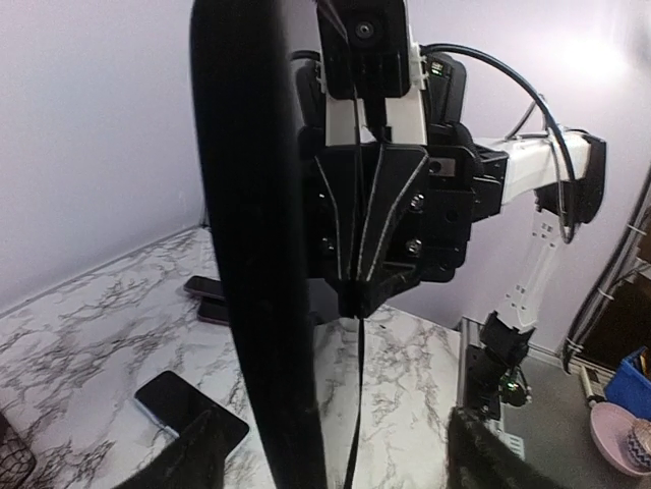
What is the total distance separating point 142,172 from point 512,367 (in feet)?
2.665

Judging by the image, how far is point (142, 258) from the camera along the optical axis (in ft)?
2.163

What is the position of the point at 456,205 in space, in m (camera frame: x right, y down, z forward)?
(0.064, -0.024, 0.169)

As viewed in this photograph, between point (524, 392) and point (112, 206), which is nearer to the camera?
point (524, 392)

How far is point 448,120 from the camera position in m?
0.229

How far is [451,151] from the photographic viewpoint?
163 mm

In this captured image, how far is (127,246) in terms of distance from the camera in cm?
67.4

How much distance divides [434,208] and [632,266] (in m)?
0.727

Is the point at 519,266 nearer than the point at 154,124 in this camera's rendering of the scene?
No

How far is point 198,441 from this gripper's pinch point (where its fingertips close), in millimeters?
40

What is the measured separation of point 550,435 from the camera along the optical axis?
463 mm

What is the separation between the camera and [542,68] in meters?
0.545

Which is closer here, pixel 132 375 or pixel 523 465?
pixel 523 465

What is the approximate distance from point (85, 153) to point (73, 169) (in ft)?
0.123

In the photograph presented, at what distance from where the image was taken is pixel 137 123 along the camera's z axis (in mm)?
586

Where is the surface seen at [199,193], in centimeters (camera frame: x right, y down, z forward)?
(-35.3, -15.6, 86.3)

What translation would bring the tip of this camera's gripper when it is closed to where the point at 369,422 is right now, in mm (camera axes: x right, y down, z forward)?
(52, 186, 348)

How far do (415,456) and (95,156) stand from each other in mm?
723

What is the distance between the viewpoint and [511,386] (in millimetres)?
568

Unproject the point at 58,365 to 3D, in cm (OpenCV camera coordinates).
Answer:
(-38.4, 15.9, 35.9)

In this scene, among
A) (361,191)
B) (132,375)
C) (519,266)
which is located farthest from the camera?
(519,266)

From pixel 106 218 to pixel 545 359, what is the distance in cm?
102.3

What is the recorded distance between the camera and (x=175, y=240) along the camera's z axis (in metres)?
0.764

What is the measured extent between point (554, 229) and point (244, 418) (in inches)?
19.28

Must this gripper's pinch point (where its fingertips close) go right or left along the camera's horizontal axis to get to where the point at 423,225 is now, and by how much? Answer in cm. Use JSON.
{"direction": "right", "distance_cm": 4.7}

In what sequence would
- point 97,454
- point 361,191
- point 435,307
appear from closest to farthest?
point 361,191 < point 97,454 < point 435,307

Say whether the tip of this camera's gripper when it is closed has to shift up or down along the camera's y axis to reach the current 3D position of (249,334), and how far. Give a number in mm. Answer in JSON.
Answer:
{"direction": "up", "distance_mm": 40}
